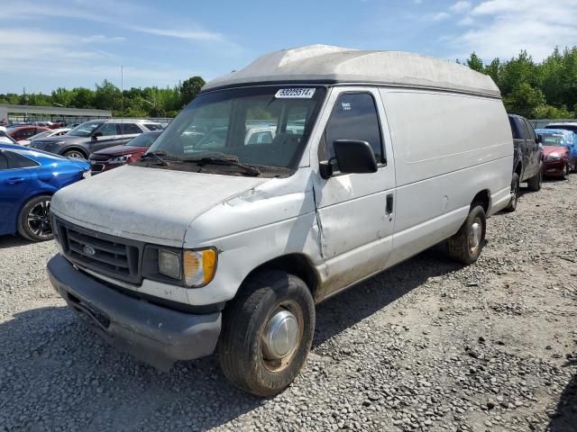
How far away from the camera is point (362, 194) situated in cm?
372

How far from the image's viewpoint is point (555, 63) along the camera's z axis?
57812 millimetres

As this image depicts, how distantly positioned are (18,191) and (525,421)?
6.82m

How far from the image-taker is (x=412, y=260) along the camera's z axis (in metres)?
6.32

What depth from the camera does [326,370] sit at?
11.9 feet

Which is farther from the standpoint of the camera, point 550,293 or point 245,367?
point 550,293

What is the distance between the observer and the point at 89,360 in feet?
12.2

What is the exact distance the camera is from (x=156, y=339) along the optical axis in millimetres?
2711

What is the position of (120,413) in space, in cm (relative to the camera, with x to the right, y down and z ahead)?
(-111, 131, 312)

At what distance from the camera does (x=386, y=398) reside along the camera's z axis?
130 inches

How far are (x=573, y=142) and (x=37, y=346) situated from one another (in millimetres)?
16791

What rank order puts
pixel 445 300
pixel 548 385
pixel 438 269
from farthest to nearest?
pixel 438 269, pixel 445 300, pixel 548 385

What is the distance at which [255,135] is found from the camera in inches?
144

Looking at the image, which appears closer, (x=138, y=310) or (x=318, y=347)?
(x=138, y=310)

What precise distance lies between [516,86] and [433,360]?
59581mm

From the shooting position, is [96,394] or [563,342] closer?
[96,394]

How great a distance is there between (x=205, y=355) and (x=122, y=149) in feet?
32.4

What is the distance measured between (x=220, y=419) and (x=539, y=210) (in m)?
8.75

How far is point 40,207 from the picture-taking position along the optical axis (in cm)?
713

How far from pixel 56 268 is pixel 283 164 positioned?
6.30 ft

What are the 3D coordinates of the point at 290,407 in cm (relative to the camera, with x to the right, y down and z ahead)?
(2, 130, 320)

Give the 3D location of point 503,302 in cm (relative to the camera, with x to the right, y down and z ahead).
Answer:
(225, 91, 493)

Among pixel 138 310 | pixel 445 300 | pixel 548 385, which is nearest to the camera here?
pixel 138 310
